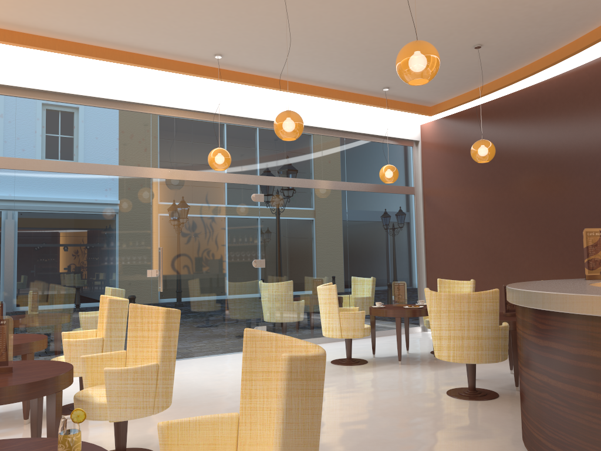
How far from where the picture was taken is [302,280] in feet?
27.0

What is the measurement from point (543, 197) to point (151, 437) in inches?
239

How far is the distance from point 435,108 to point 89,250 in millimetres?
6105

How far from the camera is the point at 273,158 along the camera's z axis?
320 inches

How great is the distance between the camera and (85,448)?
1.76 metres

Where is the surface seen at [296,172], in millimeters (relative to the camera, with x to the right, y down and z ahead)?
(-61, -840, 8324)

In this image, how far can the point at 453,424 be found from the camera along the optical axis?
4070 millimetres

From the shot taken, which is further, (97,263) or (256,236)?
(256,236)

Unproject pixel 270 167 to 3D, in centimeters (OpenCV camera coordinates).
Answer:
(-46, -90, 809)

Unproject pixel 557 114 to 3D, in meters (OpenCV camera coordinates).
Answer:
(3.55, -1.53, 7.20)

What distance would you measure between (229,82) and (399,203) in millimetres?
3823

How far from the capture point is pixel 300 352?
1.98m

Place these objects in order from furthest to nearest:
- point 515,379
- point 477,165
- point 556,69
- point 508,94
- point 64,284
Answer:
1. point 477,165
2. point 508,94
3. point 556,69
4. point 64,284
5. point 515,379

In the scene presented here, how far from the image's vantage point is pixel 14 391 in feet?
9.05

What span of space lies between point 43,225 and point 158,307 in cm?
337

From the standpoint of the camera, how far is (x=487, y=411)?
4.39 meters

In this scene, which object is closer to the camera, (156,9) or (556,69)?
(156,9)

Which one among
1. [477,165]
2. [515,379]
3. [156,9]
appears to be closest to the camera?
[515,379]

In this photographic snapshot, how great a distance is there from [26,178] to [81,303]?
65.7 inches

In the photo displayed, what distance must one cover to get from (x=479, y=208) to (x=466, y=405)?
14.8ft

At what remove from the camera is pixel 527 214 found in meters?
7.65

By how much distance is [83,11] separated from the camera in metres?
5.51

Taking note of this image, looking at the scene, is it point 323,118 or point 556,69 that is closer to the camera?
point 556,69
